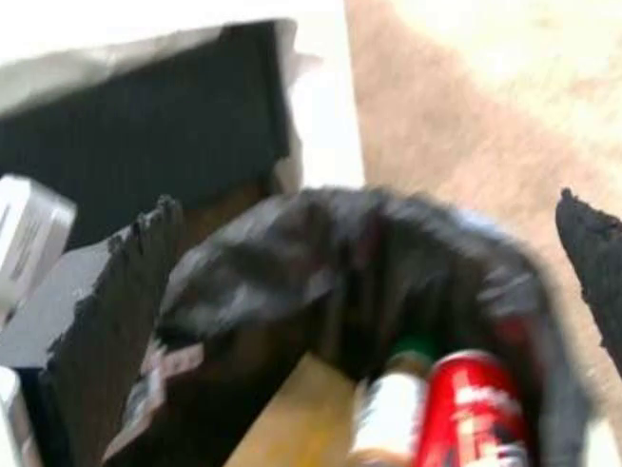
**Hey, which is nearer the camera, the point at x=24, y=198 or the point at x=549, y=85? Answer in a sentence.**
The nearer to the camera, of the point at x=24, y=198 and the point at x=549, y=85, is the point at x=24, y=198.

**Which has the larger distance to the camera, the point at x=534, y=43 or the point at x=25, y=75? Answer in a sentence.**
Of the pair the point at x=534, y=43 and the point at x=25, y=75, the one farther out is the point at x=534, y=43.

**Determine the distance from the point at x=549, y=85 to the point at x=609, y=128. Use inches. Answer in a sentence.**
The Euclidean distance from the point at x=549, y=85 to the point at x=609, y=128 measures 5.7 in.

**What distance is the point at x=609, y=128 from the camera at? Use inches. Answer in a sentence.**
The distance from the camera to the point at x=609, y=128 is 32.3 in.

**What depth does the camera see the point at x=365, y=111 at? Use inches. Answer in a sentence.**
The point at x=365, y=111 sits 37.1 in from the camera.

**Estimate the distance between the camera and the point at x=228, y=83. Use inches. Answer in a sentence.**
The point at x=228, y=83 is at a depth of 20.1 in.

